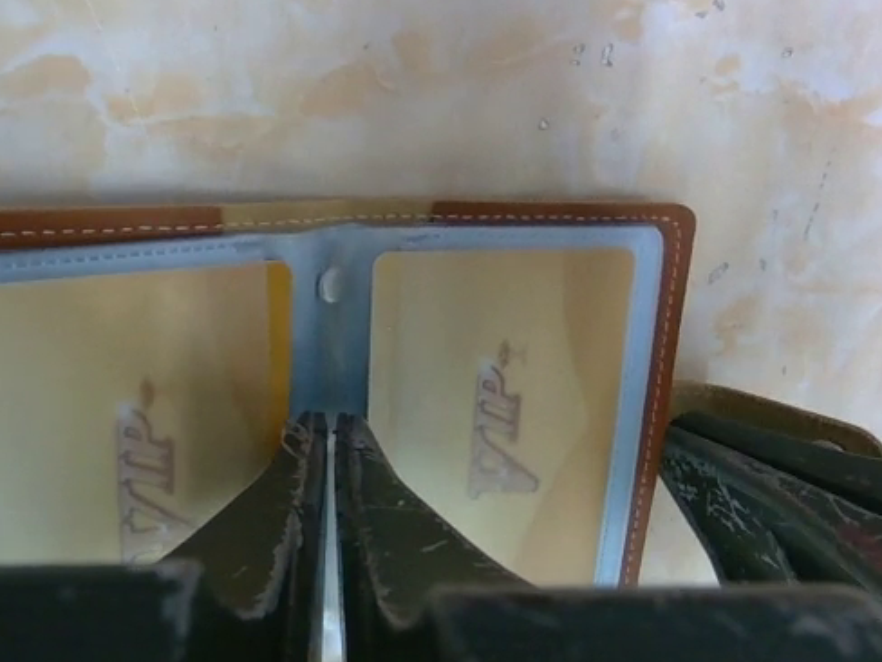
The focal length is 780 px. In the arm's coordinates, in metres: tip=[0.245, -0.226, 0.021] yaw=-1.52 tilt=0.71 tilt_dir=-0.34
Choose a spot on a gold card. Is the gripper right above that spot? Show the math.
Gold card: at (496, 322)
Spot straight below the gripper: (317, 420)
Offset right in the picture ≈ 0.032 m
Offset up in the picture ≈ 0.020 m
Picture right, in the arm's axes = (cos(yaw), sin(yaw)) = (cos(-1.52), sin(-1.52)) = (0.051, -0.999)
Picture up, in the arm's axes = (-sin(yaw), cos(yaw)) = (0.999, 0.051)
Move = offset right × picture right + offset up × picture up = 0.032 × (0.051, -0.999) + 0.020 × (0.999, 0.051) = (0.022, -0.031) m
New position = tip + move = (0.245, -0.226) + (0.022, -0.031) = (0.267, -0.257) m
Distance to move = √(0.022² + (-0.031)²) = 0.038 m
Lined up (within 0.02 m)? 0.038 ≥ 0.02, so no
